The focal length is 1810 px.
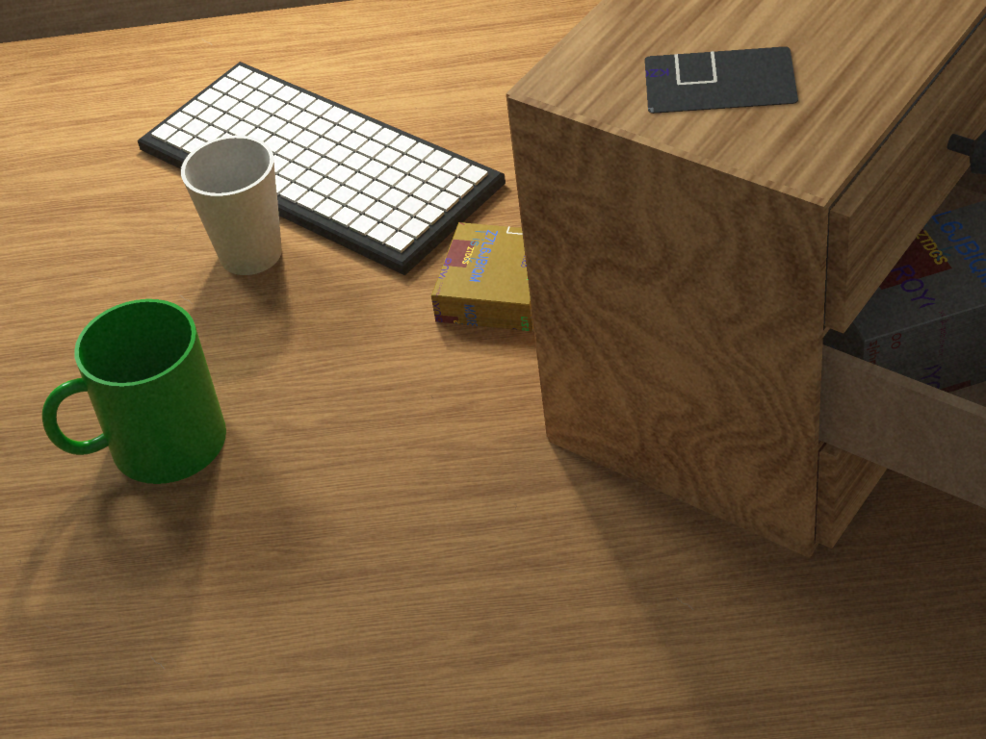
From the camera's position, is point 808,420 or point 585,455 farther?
point 585,455

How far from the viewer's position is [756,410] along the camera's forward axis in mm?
1123

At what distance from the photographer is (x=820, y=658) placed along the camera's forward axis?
1137mm

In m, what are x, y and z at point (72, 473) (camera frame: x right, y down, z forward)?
(-0.304, 0.076, 1.311)

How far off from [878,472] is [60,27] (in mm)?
985

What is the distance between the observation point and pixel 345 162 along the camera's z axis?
4.925 ft

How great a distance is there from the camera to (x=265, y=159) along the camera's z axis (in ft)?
4.633

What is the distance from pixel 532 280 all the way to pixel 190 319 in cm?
25.4

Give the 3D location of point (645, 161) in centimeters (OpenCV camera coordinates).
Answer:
(8.7, -11.9, 103.3)

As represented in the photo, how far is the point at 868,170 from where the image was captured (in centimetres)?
100.2

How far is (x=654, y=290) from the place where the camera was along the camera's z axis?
3.624 ft

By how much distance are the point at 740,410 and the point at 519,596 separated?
0.641 feet

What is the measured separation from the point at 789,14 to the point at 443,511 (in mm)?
409

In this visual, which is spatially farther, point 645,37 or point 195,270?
point 195,270

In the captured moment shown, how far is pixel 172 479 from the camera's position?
1294mm

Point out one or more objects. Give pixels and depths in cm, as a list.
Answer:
- keyboard [335, 165]: 149.9 cm
- card [720, 80]: 105.7 cm

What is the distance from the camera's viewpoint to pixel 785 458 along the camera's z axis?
1137 millimetres

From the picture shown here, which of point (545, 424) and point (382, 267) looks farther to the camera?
point (382, 267)
